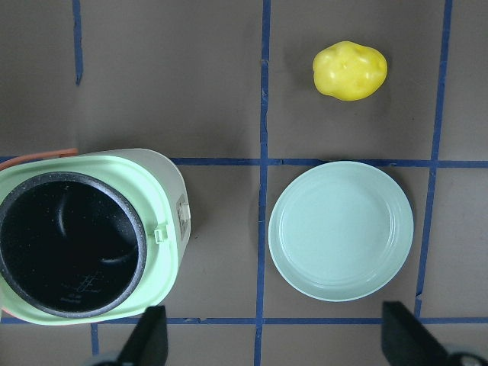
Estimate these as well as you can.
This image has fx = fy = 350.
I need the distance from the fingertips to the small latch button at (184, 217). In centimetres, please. That's about 24.7 cm.
